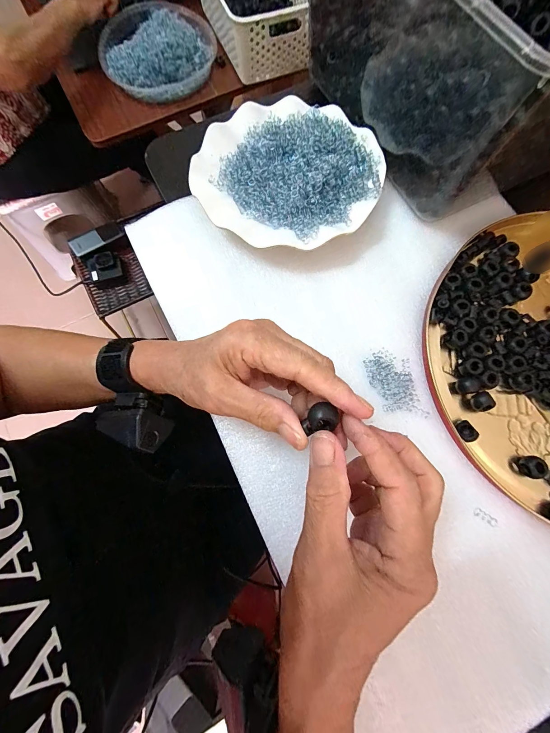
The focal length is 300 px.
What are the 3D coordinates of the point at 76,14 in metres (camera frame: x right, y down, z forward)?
(-0.390, -0.693, 0.583)

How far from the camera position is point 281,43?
0.594 metres

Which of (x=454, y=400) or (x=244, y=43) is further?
(x=244, y=43)

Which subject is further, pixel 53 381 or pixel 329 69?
pixel 329 69

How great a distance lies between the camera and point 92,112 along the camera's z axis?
1.996 feet

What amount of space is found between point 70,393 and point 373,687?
33.4 cm

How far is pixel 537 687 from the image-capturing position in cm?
21.0

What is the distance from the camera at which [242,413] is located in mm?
181

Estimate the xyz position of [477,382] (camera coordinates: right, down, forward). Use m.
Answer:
(0.170, 0.013, 0.249)

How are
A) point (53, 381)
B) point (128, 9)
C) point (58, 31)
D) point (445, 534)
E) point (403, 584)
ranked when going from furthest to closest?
1. point (128, 9)
2. point (58, 31)
3. point (53, 381)
4. point (445, 534)
5. point (403, 584)

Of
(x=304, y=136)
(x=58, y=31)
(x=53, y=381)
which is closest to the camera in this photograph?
(x=53, y=381)

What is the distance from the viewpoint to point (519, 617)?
0.725 ft

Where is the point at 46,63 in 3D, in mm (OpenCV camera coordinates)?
(-416, -551, 539)

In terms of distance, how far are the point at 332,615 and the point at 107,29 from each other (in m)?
1.019

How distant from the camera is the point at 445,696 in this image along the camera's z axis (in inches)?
8.28

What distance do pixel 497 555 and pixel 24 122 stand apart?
1.127 meters

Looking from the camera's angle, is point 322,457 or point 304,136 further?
point 304,136

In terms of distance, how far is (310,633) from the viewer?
0.444ft

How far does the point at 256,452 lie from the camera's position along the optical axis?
256mm

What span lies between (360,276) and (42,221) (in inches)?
39.98

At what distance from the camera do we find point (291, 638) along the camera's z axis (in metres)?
0.141

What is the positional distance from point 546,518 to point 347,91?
0.446 m

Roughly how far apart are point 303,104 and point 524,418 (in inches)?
14.99
